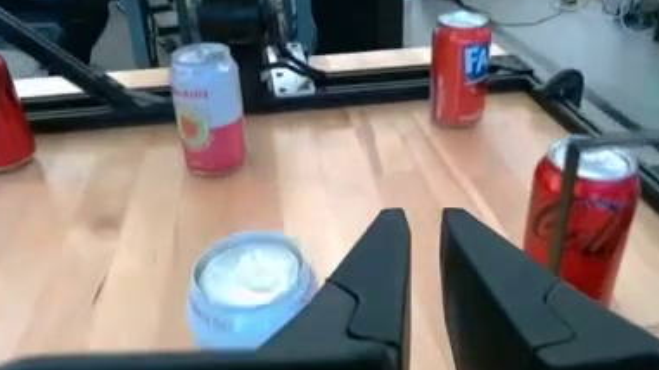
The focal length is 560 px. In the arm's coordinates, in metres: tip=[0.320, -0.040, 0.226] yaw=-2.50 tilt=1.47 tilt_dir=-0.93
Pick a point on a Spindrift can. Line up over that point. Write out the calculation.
Spindrift can: at (253, 286)
Spot straight below the gripper: below the picture
Error right in the picture ~ -0.061 m
Error up in the picture ~ 0.110 m
Picture right, in the arm's axes = (cos(yaw), sin(yaw)) = (cos(-2.50), sin(-2.50)) = (-0.801, -0.598)
Picture up, in the arm's axes = (-sin(yaw), cos(yaw)) = (0.598, -0.801)
Move = error right * picture right + error up * picture up = -0.061 * (-0.801, -0.598) + 0.110 * (0.598, -0.801) = (0.115, -0.052) m
New position = tip + move = (0.320, -0.040) + (0.115, -0.052) = (0.435, -0.092) m
Length of the move = sqrt(0.115**2 + (-0.052)**2) = 0.126 m
Lined up before the move (within 0.02 m)? 0.126 >= 0.02, so no
